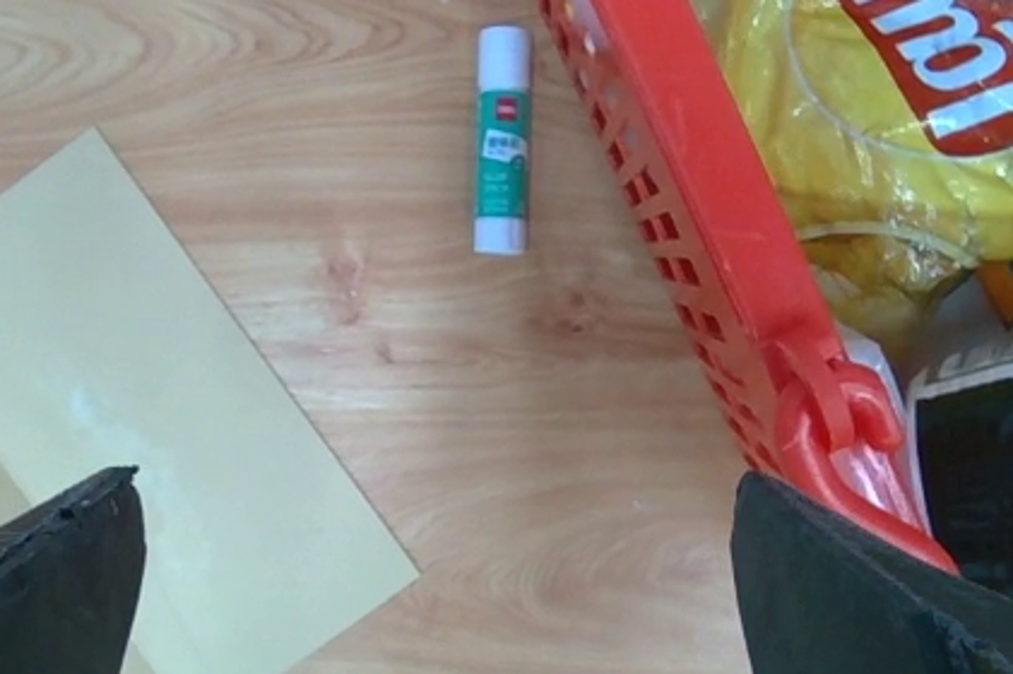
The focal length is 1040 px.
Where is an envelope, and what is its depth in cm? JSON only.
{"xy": [104, 393], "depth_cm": 41.5}
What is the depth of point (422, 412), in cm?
41.3
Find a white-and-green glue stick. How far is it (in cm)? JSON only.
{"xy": [501, 140], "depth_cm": 39.0}
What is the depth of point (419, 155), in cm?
40.8
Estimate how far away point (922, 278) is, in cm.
29.1
